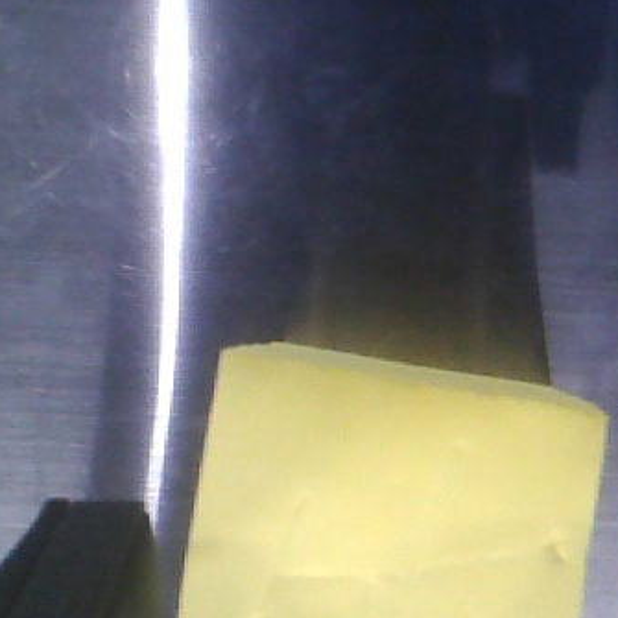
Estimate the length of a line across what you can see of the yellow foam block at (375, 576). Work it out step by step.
True size ≈ 5.9 cm
Edges: (188, 546), (580, 610)
Size in the image = √((580 - 188)² + (610 - 546)²) = 397 px
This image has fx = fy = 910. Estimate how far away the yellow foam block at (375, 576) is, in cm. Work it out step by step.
Distance from the camera = focal length × true size / size in the image = 910 × 5.9 / 397 = 13.5 cm
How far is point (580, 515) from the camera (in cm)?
13.7
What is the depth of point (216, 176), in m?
0.181
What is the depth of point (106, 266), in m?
0.182
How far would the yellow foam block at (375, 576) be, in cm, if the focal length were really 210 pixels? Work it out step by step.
Distance from the camera = focal length × true size / size in the image = 210 × 5.9 / 397 = 3.1 cm
